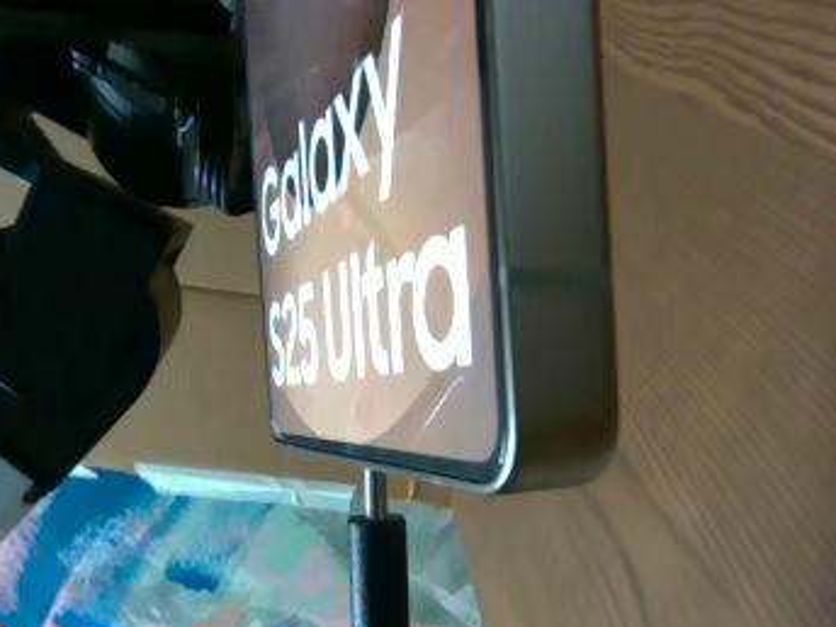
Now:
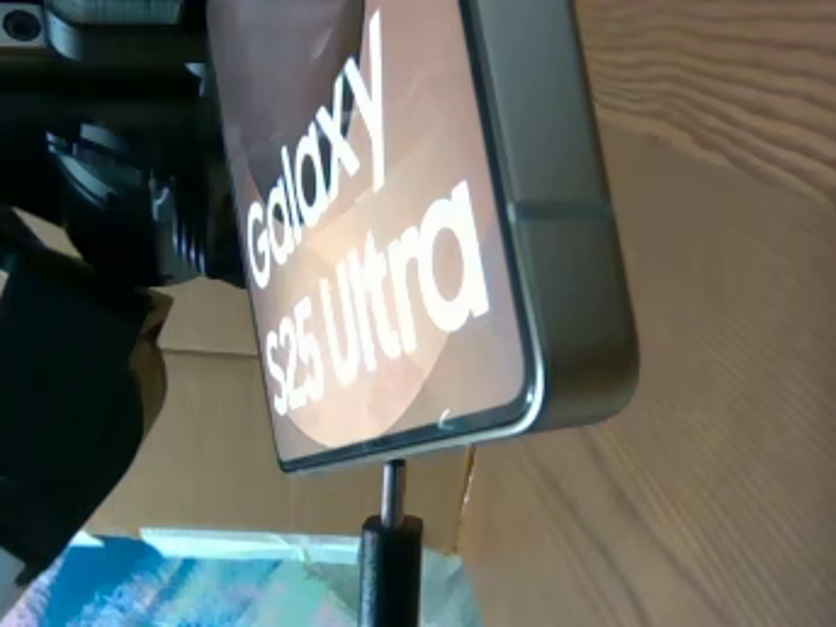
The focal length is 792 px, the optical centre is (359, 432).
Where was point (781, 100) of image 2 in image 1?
[824, 63]
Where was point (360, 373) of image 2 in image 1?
moved
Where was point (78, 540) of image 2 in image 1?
[78, 469]
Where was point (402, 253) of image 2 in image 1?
moved
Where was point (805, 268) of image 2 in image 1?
[833, 238]
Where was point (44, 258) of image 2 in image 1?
[66, 171]
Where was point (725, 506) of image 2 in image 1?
[728, 474]
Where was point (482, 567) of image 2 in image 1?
[473, 523]
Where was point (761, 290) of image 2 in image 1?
[785, 258]
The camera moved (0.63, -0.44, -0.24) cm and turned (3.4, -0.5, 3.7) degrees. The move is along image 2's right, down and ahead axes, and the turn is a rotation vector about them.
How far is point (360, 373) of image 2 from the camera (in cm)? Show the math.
In image 1: it moved, so can't triangulate
Depth ~ 8.1 cm
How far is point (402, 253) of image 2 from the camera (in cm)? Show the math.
In image 1: it moved, so can't triangulate
Depth ~ 6.7 cm
